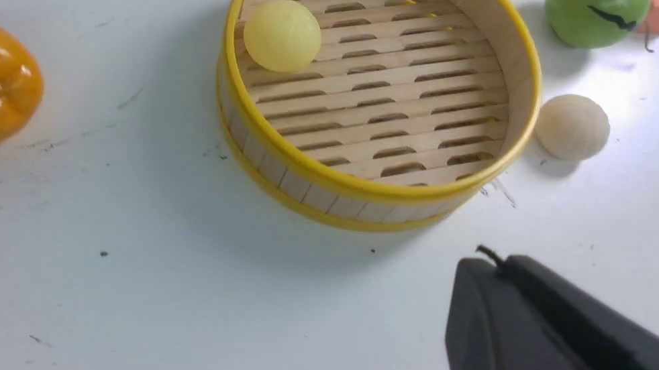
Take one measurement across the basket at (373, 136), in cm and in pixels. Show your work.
Physical size ≈ 21.1 cm
Edge pixels: (223, 46), (536, 117)
Size in the image = √((536 - 223)² + (117 - 46)²) = 321 px
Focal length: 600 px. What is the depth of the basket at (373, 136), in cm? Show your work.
Distance from the camera = focal length · physical size / size in the image = 600 · 21.1 / 321 = 39.4 cm
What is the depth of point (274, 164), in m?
0.39
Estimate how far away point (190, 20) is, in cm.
48.7
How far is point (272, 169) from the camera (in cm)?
39.6
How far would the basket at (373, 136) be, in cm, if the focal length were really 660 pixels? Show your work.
Distance from the camera = focal length · physical size / size in the image = 660 · 21.1 / 321 = 43.4 cm
